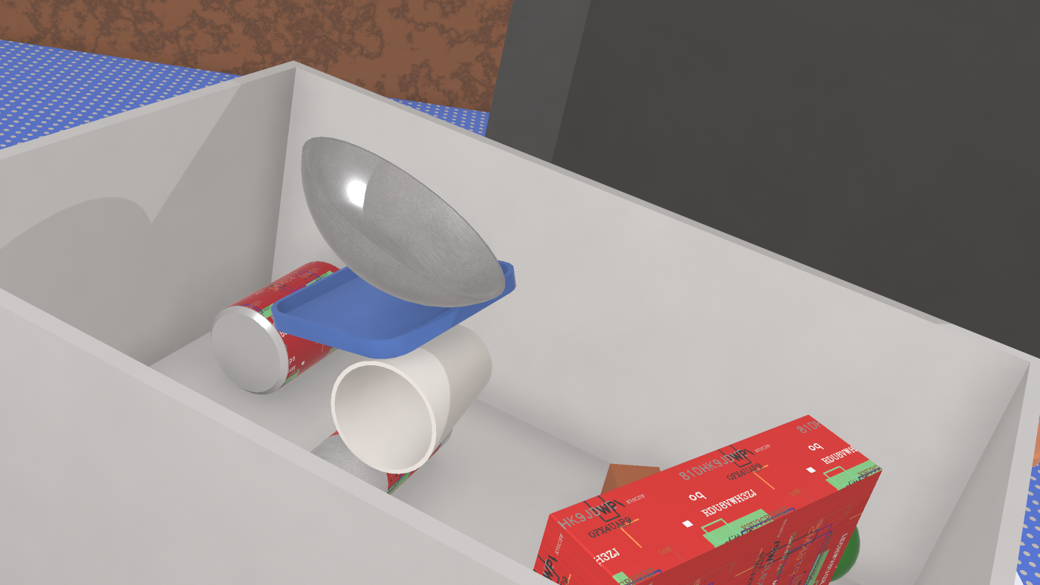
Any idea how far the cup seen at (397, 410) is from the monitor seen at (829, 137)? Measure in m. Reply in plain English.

They're about 0.392 m apart.

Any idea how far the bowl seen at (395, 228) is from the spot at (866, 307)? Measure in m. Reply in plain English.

They're about 0.329 m apart.

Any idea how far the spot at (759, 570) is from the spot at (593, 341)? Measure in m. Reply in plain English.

They're about 0.271 m apart.

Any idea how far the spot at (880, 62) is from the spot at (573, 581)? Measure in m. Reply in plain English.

They're about 0.479 m apart.

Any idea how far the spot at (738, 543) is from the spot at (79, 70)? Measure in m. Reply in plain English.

They're about 3.394 m apart.

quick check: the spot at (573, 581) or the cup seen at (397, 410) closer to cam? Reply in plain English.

The spot at (573, 581), by the look of it.

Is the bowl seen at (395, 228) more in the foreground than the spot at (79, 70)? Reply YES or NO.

YES.

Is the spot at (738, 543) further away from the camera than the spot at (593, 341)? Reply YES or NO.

NO.

